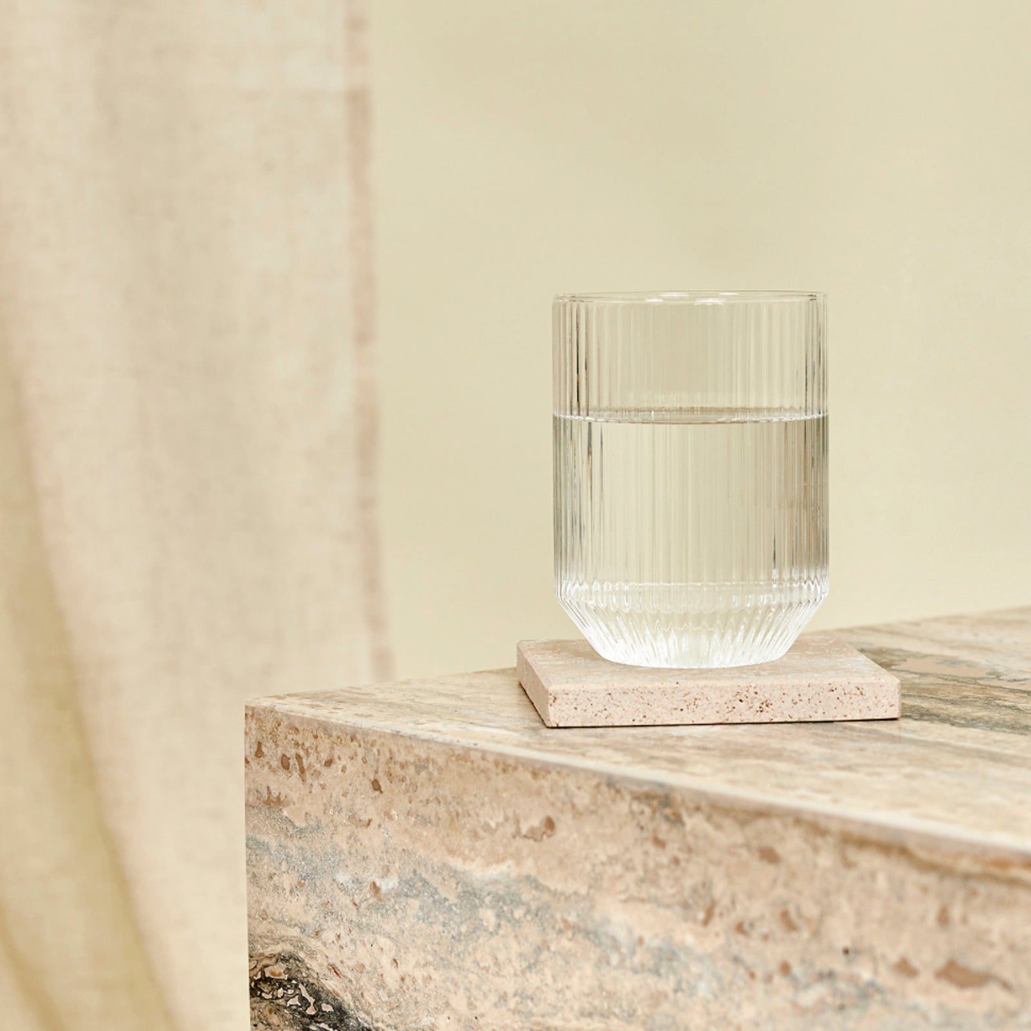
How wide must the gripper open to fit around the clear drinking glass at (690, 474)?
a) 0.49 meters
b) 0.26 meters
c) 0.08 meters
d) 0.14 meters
c)
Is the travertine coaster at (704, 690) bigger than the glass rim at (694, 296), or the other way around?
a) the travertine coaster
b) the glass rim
a)
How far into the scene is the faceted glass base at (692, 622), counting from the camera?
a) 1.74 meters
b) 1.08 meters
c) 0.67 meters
c)
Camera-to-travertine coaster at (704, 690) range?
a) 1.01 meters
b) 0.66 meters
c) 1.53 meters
b)
